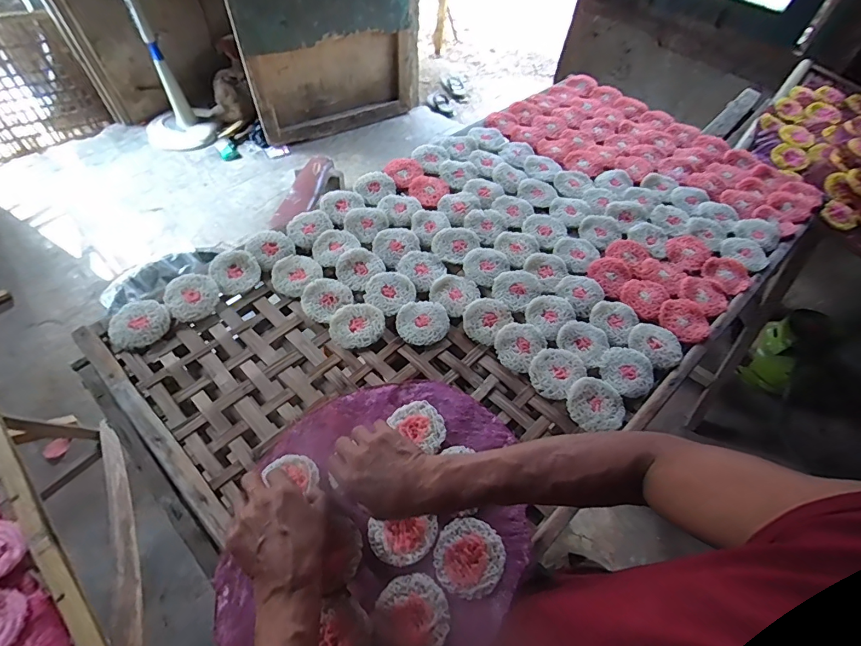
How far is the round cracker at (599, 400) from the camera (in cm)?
60.4
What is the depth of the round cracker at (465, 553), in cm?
49.6
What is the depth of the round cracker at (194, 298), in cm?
66.8
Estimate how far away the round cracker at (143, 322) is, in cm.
63.9
